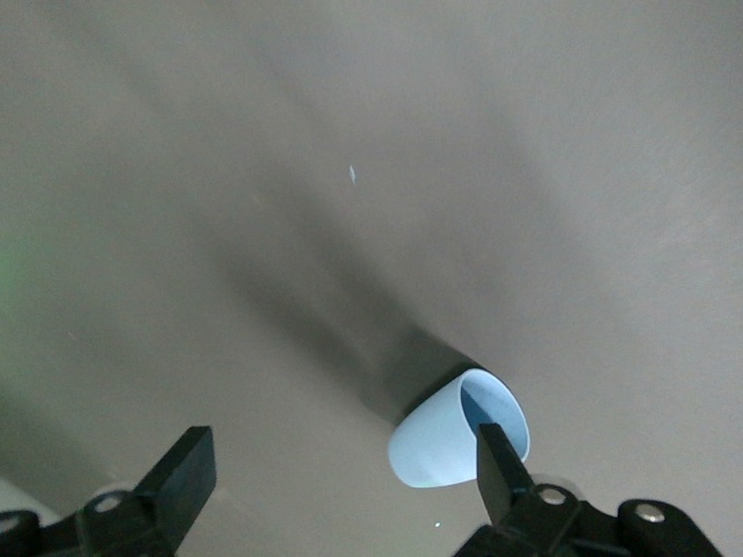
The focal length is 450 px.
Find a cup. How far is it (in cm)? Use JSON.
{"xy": [441, 447], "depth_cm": 32.7}
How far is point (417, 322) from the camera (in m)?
0.352
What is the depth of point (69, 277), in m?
0.402
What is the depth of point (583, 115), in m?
0.254
